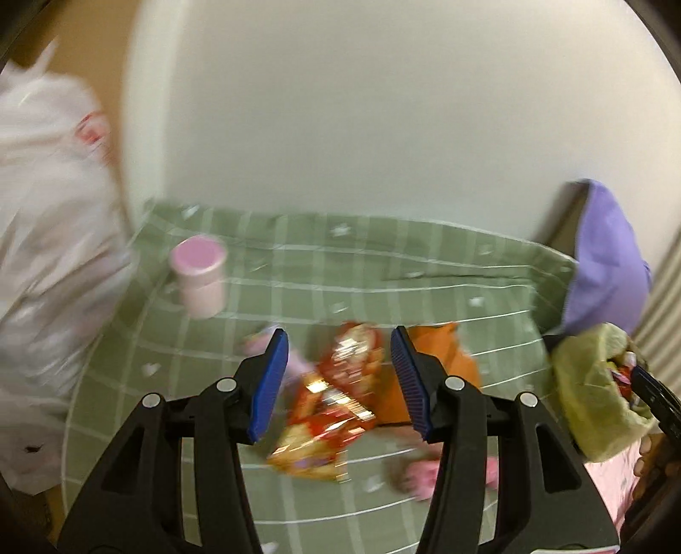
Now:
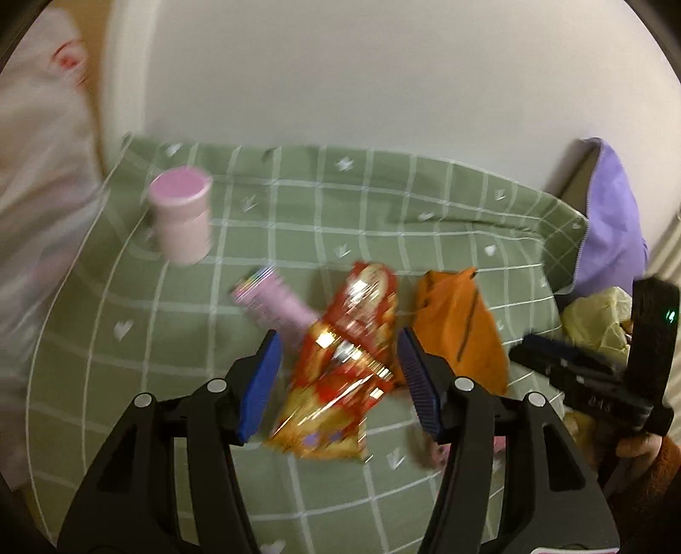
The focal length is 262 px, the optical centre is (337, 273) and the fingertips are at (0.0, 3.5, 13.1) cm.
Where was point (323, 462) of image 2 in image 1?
[311, 482]
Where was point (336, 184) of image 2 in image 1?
[335, 248]
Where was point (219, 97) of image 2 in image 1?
[230, 169]
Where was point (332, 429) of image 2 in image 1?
[319, 457]
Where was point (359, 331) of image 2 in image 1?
[345, 380]
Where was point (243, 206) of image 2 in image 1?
[251, 267]
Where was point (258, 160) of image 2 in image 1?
[264, 227]
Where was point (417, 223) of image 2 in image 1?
[408, 280]
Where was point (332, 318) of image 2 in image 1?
[322, 369]
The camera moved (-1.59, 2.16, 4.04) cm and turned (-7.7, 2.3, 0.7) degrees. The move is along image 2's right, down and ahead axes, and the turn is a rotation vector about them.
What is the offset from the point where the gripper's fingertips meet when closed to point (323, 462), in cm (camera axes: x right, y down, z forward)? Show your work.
In image 1: (311, 482)
Lens distortion: too large to triangulate
Depth ≈ 13.3 cm
Right of the camera ≈ -0.9 cm
Down from the camera ≈ 11.9 cm
From the fingertips = (right, down, depth) − fingertips = (-0.9, 11.9, 13.3) − (0.0, 3.5, 13.1) = (-0.9, 8.4, 0.2) cm
Between the fingers? no
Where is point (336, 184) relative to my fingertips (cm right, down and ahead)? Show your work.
In image 1: (335, 248)
Lens distortion: too large to triangulate
Depth ≈ 26.1 cm
Right of the camera ≈ -0.1 cm
Down from the camera ≈ -9.1 cm
From the fingertips = (right, down, depth) − fingertips = (-0.1, -9.1, 26.1) − (0.0, 3.5, 13.1) = (-0.1, -12.6, 13.0) cm
Between the fingers? no
